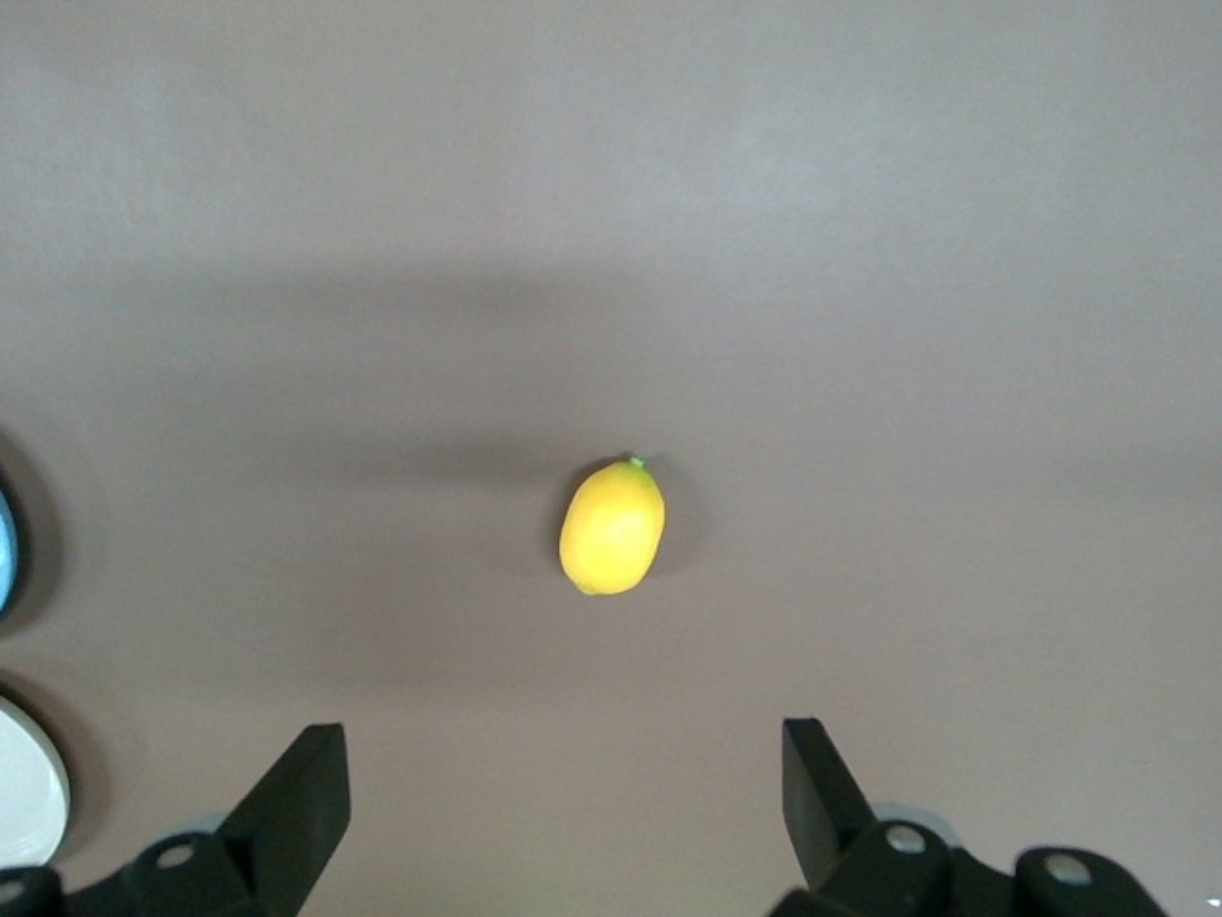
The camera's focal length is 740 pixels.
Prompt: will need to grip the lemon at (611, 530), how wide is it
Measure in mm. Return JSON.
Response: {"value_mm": 63}

